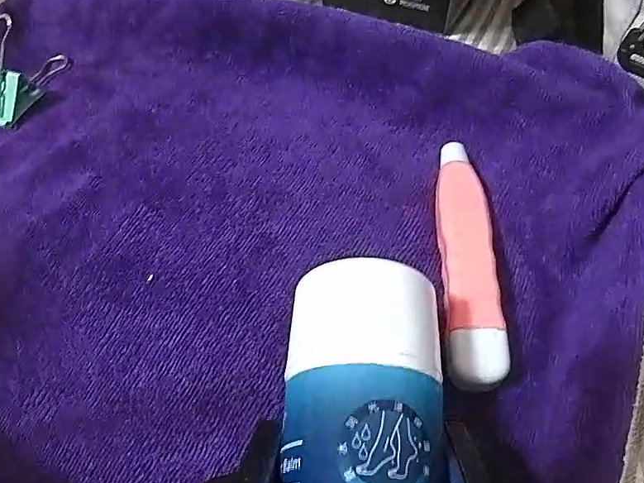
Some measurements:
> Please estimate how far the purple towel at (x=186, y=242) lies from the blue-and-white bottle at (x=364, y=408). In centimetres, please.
9.2 cm
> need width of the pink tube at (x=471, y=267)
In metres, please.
0.016 m
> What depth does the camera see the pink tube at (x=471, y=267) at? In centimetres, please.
14.2 cm
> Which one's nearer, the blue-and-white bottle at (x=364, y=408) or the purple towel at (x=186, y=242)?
the blue-and-white bottle
